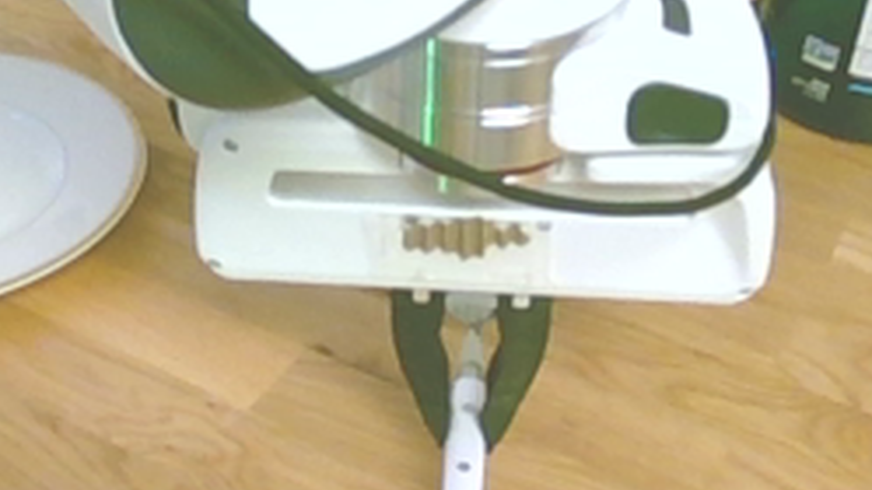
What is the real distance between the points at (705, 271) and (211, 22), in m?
0.227
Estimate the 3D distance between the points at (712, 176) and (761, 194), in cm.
1.6
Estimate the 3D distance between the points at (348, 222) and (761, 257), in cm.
13.7
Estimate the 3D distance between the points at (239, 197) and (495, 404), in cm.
13.8
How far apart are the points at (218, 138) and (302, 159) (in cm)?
2.9
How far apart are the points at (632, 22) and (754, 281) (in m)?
0.109
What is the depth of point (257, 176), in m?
0.464
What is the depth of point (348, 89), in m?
0.450
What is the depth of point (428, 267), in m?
0.480
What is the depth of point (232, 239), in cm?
48.4
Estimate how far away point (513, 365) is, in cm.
51.8
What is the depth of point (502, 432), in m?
0.544
